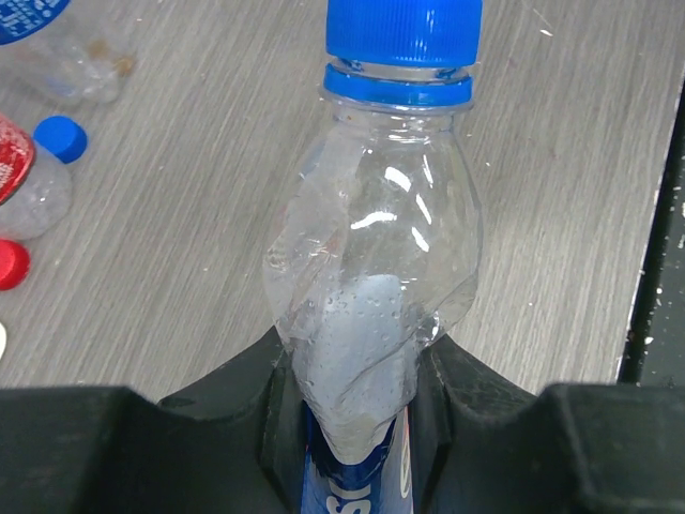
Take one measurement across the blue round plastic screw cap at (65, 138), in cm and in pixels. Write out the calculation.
True size ~ 3.2 cm
Opposite edges: (42, 121), (83, 152)
Apparent size = sqrt((83 - 42)**2 + (152 - 121)**2) = 51 px
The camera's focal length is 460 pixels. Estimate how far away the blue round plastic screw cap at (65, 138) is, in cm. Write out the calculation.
Distance from the camera = focal length * true size / apparent size = 460 * 3.2 / 51 = 28.9 cm
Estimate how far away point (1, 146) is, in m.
0.236
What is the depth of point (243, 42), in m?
0.328
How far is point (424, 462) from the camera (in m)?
0.096
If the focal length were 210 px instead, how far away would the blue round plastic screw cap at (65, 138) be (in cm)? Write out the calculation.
Distance from the camera = focal length * true size / apparent size = 210 * 3.2 / 51 = 13.2 cm
